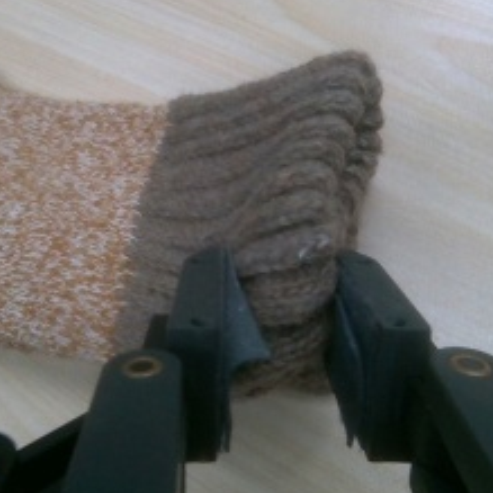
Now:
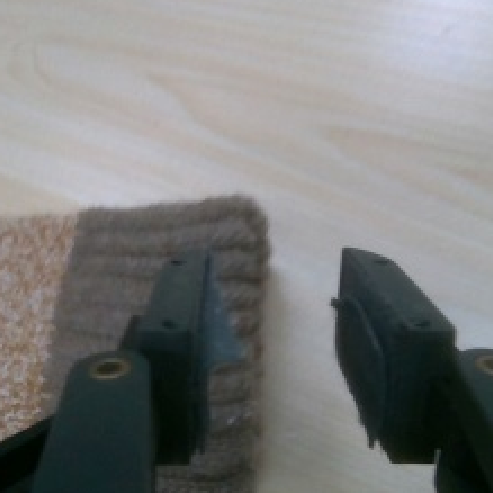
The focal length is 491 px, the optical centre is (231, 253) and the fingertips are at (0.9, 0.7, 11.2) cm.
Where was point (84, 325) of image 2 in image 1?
[175, 210]
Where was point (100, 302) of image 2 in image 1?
[191, 186]
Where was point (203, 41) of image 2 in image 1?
out of view
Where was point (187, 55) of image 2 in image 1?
out of view
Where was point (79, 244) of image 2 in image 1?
[170, 134]
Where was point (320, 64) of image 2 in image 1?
out of view
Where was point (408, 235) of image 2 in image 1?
out of view
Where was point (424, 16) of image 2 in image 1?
out of view
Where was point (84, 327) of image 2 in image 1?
[175, 213]
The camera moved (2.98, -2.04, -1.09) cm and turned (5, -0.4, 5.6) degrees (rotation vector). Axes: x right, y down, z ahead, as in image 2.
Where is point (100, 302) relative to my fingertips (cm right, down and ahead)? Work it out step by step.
In image 1: (191, 186)
Lens distortion: small
Corrected for the turn = (191, 186) rotated by (-5, 0.4, -5.6) degrees = (191, 233)
Parallax in x = 191 - 100 = 91 px
Pixels from centre = 191 - 231 = -40 px
Depth = (focal length * move right - pixels from centre * move ahead) / parallax = (491 * 2.98 - (-40) * (-1.09)) / 91 = (1463.18 - 43.6) / 91 = 1419.58 / 91 = 15.6 cm
Right of the camera = (x - centre x) * depth / focal length = (100 - 231) * 15.6 / 491 = -4.2 cm
Down from the camera = (y - centre y) * depth / focal length = (302 - 253) * 15.6 / 491 = 1.6 cm
Offset = (right, down, depth) - fingertips = (-4.2, 1.6, 15.6) - (0.9, 0.7, 11.2) = (-5.1, 0.9, 4.4) cm
Between the fingers? no
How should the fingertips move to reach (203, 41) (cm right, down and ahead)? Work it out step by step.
In image 1: out of view, so can't triangulate
Estimated depth: about 22.3 cm
Right of the camera = (x - centre x) * depth / focal length = (203 - 231) * 22.3 / 491 = -1.3 cm
Down from the camera = (y - centre y) * depth / focal length = (41 - 253) * 22.3 / 491 = -9.6 cm
Offset = (right, down, depth) - fingertips = (-1.3, -9.6, 22.3) - (0.9, 0.7, 11.2) = (-2.2, -10.3, 11.1) cm
Between the fingers? no
